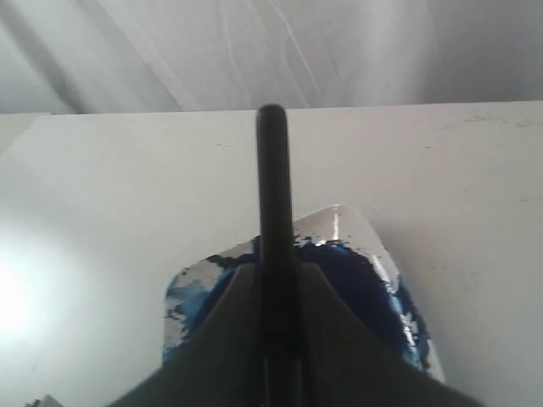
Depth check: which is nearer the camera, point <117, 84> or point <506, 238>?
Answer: Closer: point <506, 238>
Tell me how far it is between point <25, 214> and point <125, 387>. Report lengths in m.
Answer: I get 0.484m.
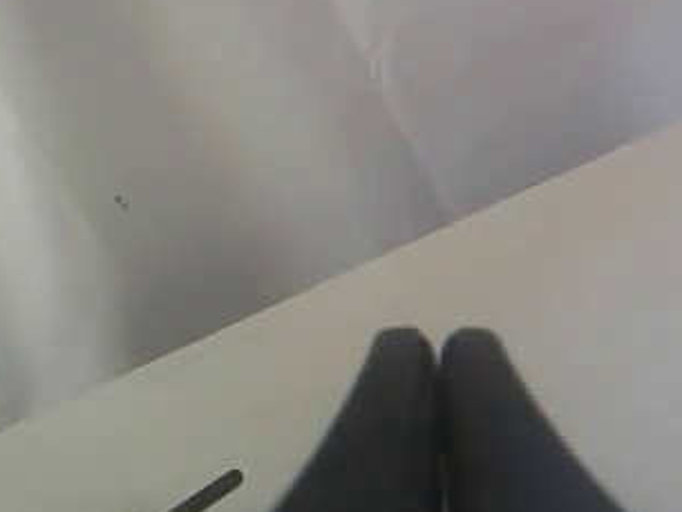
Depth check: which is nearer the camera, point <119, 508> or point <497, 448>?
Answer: Closer: point <497, 448>
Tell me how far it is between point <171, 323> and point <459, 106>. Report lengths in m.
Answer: I get 0.283m.
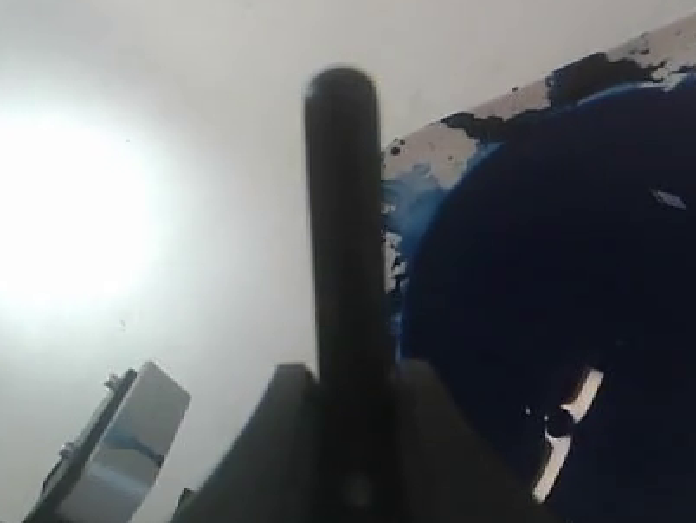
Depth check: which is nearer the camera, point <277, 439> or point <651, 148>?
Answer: Closer: point <277, 439>
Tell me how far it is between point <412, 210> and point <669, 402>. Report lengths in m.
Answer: I get 0.159m.
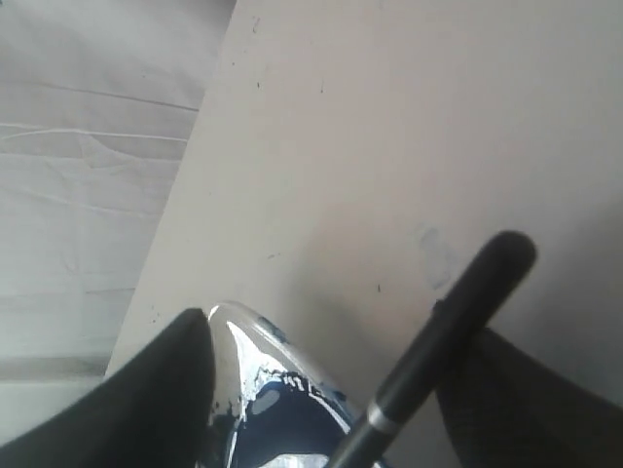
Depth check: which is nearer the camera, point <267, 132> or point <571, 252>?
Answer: Closer: point <571, 252>
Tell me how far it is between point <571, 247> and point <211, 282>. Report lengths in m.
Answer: I get 0.267m.
